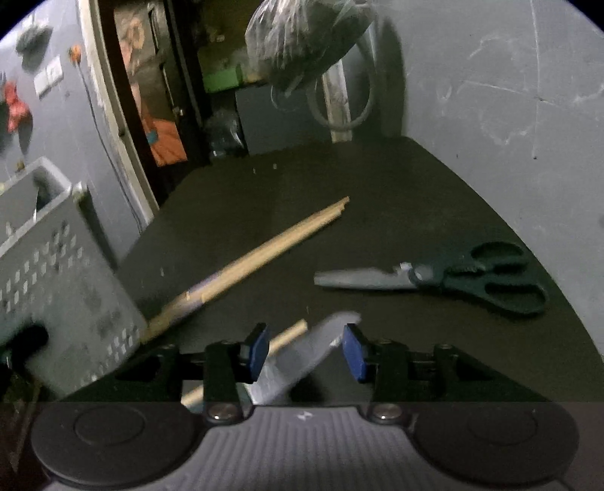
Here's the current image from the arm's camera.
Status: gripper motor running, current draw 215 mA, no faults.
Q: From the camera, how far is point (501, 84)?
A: 190 mm
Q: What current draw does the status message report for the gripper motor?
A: 215 mA
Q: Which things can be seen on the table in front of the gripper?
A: There are scissors, thin wooden sticks, a pale flat utensil and a light-coloured perforated container.
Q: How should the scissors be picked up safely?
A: Grip them by the handles with the blades kept closed and pointing away from people.
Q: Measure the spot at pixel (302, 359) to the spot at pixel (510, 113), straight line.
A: 298 mm
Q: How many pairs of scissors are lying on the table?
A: There is one pair of scissors on the table.
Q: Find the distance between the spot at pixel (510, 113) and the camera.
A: 196 mm
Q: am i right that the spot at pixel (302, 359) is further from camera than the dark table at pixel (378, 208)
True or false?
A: False
